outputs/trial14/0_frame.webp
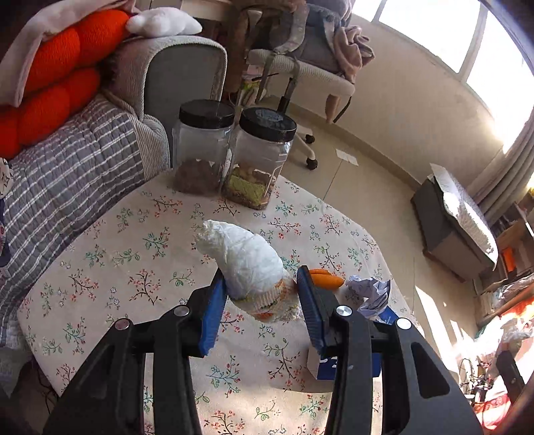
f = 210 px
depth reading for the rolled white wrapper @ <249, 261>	11 centimeters.
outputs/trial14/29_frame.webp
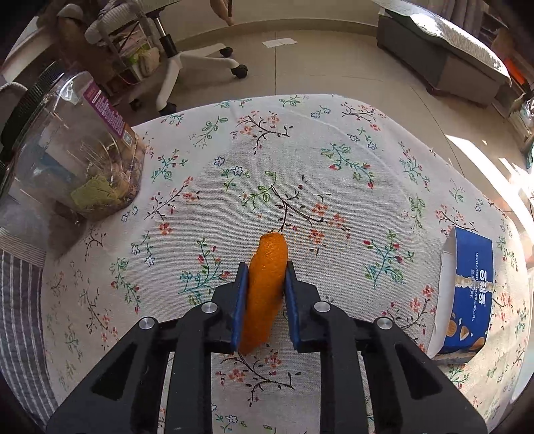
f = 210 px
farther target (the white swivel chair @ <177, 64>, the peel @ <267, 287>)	The white swivel chair.
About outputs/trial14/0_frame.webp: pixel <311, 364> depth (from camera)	22 centimeters.
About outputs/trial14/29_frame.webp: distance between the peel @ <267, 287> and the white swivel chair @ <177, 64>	93 centimeters.
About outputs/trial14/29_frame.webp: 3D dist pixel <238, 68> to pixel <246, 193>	75 centimeters.
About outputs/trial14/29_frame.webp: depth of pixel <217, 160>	17 centimeters.
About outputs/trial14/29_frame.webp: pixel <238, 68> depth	64 centimeters.
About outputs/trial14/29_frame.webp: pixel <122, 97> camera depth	87 centimeters.
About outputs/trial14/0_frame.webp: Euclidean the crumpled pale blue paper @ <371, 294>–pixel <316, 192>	72 centimeters.
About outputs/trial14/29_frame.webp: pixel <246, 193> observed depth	16 centimeters.
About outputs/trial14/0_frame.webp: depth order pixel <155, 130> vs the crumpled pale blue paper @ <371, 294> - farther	Pixel <155, 130>.
